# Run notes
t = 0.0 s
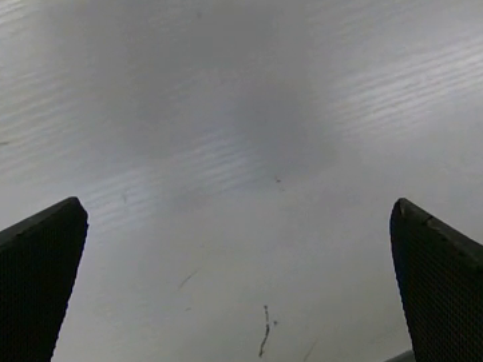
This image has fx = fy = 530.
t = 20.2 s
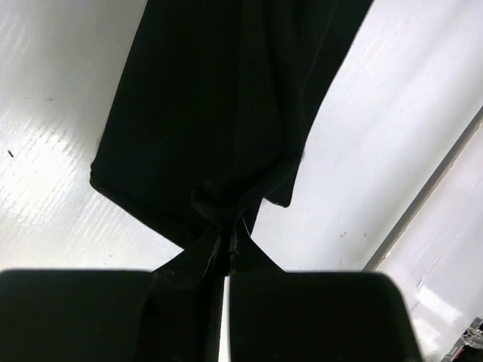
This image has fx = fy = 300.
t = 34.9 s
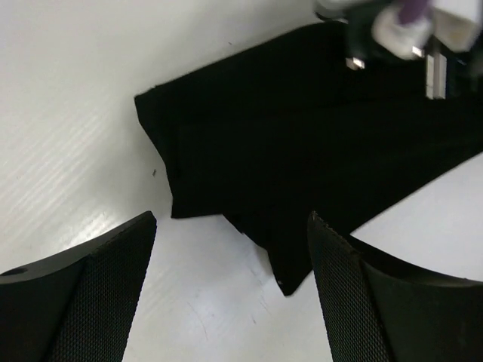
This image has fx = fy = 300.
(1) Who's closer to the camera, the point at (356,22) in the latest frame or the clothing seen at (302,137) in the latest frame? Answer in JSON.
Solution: {"result": "point at (356,22) in the latest frame"}
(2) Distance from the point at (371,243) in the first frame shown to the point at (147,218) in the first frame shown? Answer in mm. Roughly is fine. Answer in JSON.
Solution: {"result_mm": 141}
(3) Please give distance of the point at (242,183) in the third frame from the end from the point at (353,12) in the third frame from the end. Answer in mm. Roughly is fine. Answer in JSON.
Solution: {"result_mm": 110}
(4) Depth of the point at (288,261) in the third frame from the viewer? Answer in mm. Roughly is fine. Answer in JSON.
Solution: {"result_mm": 238}
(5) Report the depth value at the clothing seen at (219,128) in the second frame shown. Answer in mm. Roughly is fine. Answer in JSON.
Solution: {"result_mm": 229}
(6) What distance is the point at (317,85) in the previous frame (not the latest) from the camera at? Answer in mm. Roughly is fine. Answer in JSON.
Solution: {"result_mm": 265}
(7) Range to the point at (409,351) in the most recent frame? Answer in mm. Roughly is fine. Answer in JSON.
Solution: {"result_mm": 62}
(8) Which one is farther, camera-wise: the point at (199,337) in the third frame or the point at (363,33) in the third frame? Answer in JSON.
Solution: {"result": "point at (199,337) in the third frame"}
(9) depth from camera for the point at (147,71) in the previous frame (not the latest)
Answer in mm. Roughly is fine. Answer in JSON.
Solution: {"result_mm": 204}
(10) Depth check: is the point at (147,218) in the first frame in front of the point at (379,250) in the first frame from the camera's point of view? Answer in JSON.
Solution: {"result": true}
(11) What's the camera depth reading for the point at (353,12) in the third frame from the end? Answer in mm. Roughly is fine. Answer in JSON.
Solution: {"result_mm": 268}
